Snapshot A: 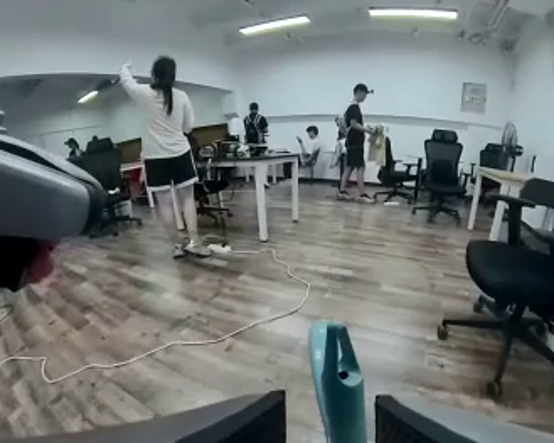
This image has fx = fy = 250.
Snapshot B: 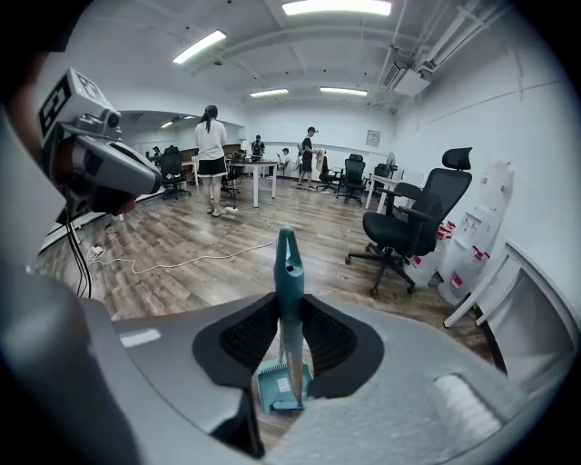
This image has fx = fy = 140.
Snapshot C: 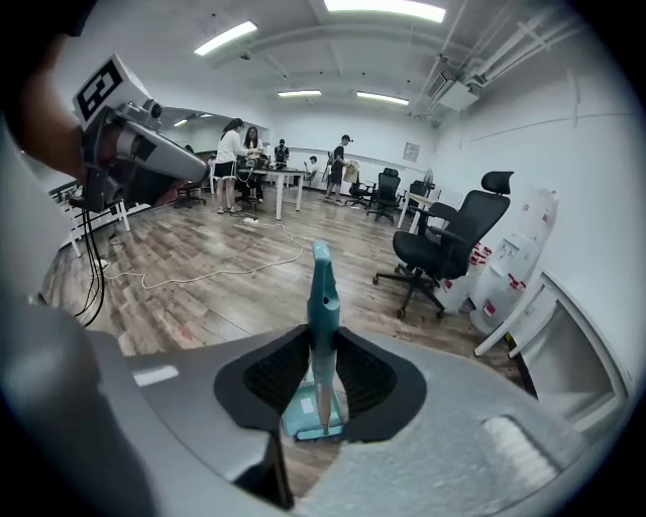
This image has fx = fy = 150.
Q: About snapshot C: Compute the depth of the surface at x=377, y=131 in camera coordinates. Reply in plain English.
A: Looking through the camera, the surface at x=377, y=131 is about 3.76 m away.
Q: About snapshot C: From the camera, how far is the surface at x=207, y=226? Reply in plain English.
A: The distance from the camera to the surface at x=207, y=226 comes out to 1.79 m.
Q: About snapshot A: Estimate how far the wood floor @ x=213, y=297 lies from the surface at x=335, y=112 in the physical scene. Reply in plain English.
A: From the surface at x=335, y=112 to the wood floor @ x=213, y=297 it is 4.62 m.
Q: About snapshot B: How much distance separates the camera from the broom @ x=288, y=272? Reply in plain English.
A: The camera sees the broom @ x=288, y=272 at a depth of 0.09 m.
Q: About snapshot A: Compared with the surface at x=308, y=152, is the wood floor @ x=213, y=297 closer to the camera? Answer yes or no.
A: Yes.
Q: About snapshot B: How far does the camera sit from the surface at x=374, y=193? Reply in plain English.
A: The surface at x=374, y=193 lies at roughly 4.15 m from the camera.
